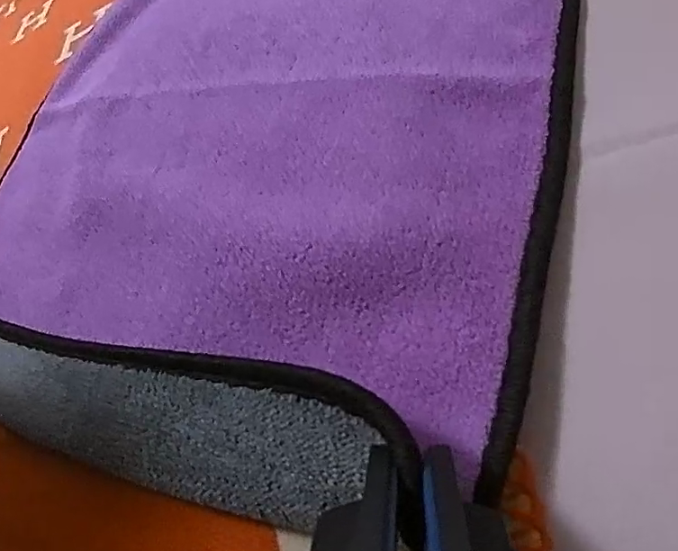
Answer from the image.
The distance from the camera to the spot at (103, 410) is 0.17 meters.
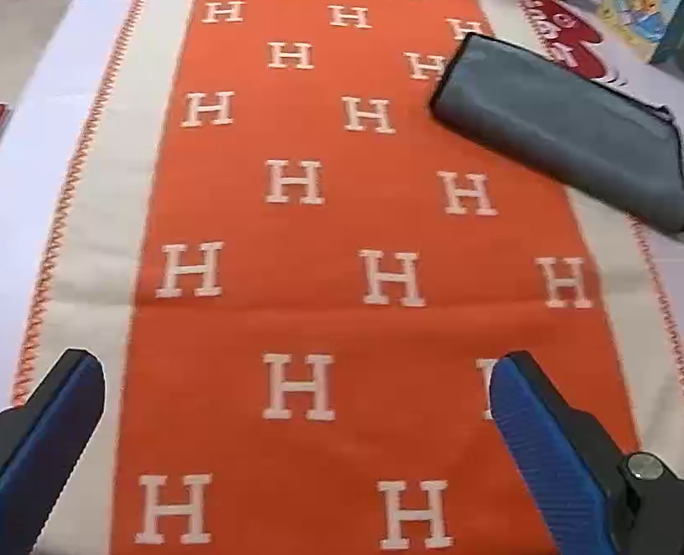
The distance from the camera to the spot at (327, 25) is 0.55 meters.
